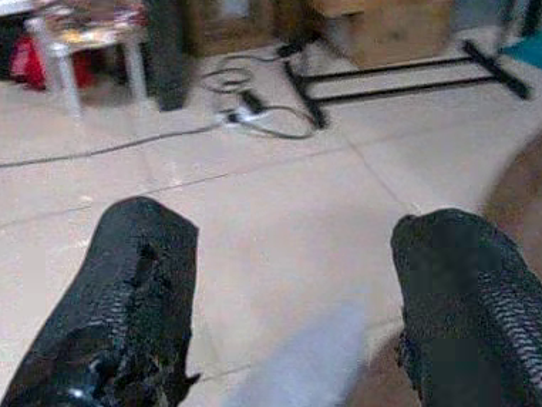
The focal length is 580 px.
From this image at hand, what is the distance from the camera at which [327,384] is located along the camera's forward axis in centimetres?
66.6

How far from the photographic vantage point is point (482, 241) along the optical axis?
7.9 centimetres

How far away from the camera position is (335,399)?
2.167 feet

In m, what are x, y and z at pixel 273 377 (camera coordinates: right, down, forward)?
(0.003, 0.197, 0.668)

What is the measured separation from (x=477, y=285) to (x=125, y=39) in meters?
1.63

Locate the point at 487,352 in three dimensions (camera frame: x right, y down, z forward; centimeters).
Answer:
(2.5, 1.7, 6.8)

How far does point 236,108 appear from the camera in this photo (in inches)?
64.92

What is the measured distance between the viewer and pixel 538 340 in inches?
2.53

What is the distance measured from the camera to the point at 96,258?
0.254ft

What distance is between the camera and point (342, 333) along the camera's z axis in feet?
2.34

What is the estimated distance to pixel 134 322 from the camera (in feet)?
0.22

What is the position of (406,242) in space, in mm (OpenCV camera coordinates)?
(22, 6, 96)

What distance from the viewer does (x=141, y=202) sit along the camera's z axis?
8.9cm
